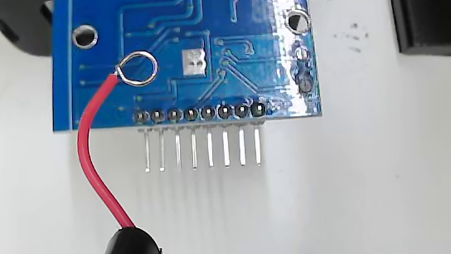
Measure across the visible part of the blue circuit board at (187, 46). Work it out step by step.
True size ≈ 8.7 cm
Opposite edges: (52, 46), (313, 46)
Size in pixels = 313 - 52 = 261 px
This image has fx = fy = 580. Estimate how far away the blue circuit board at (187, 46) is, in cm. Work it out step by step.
Distance from the camera = focal length × true size / size in pixels = 580 × 8.7 / 261 = 19.3 cm
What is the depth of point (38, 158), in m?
0.260
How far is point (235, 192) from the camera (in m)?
0.254
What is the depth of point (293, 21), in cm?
18.8
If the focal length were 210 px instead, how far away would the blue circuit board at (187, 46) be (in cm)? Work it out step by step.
Distance from the camera = focal length × true size / size in pixels = 210 × 8.7 / 261 = 7.0 cm
